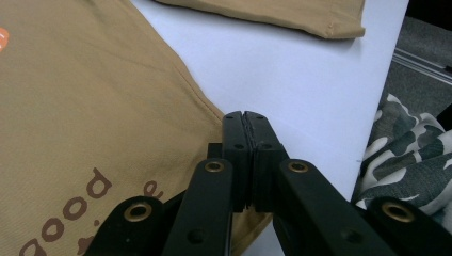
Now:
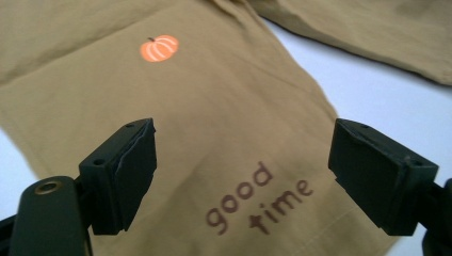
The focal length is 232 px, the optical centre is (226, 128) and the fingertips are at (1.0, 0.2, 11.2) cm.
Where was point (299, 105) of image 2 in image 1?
[155, 89]
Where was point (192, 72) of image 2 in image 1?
[24, 69]
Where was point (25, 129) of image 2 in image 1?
out of view
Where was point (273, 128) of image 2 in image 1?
[119, 123]
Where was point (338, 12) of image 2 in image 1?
out of view
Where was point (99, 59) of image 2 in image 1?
out of view
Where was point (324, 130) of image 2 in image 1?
[185, 116]
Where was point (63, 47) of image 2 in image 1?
out of view
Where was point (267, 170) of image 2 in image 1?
[104, 177]
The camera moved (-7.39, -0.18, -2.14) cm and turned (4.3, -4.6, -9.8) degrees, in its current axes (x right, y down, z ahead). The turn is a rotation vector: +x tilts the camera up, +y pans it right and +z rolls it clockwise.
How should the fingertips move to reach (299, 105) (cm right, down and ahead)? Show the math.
Match in image 1: (155, 89)
Lens distortion: small
With the camera's turn undone = (155, 89) rotated by (-4.3, 4.6, 9.8) degrees = (181, 98)
Shift in x = 181 - 299 = -118 px
Pixels from centre = 181 - 226 = -45 px
Depth = (focal length · move right - pixels from centre · move ahead) / shift = (232 · (-7.39) - (-45) · (-2.14)) / (-118) = (-1714.48 - 96.3) / (-118) = -1810.78 / (-118) = 15.3 cm
Right of the camera = (x - centre x) · depth / focal length = (299 - 226) · 15.3 / 232 = 4.8 cm
Down from the camera = (y - centre y) · depth / focal length = (105 - 128) · 15.3 / 232 = -1.5 cm
From the fingertips = (right, down, depth) - fingertips = (4.8, -1.5, 15.3) - (1.0, 0.2, 11.2) = (3.8, -1.7, 4.1) cm
Between the fingers? no
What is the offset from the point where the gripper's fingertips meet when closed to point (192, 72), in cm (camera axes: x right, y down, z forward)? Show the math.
Match in image 1: (24, 69)
Lens distortion: small
With the camera's turn undone = (24, 69) rotated by (-4.3, 4.6, 9.8) degrees = (68, 61)
Shift in x = 68 - 192 = -124 px
Pixels from centre = 68 - 226 = -158 px
Depth = (focal length · move right - pixels from centre · move ahead) / shift = (232 · (-7.39) - (-158) · (-2.14)) / (-124) = (-1714.48 - 338.12) / (-124) = -2052.6 / (-124) = 16.6 cm
Right of the camera = (x - centre x) · depth / focal length = (192 - 226) · 16.6 / 232 = -2.4 cm
Down from the camera = (y - centre y) · depth / focal length = (72 - 128) · 16.6 / 232 = -4.0 cm
From the fingertips = (right, down, depth) - fingertips = (-2.4, -4.0, 16.6) - (1.0, 0.2, 11.2) = (-3.4, -4.2, 5.4) cm
Between the fingers? no
